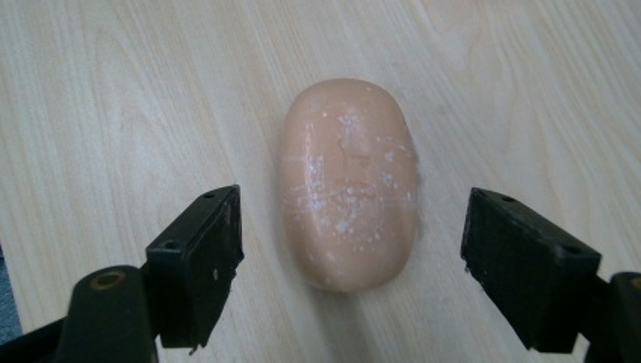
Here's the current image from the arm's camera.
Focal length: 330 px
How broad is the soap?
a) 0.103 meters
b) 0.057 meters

b) 0.057 meters

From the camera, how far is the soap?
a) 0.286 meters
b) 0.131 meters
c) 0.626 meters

b) 0.131 meters

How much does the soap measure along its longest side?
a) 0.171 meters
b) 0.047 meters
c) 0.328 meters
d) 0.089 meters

d) 0.089 meters

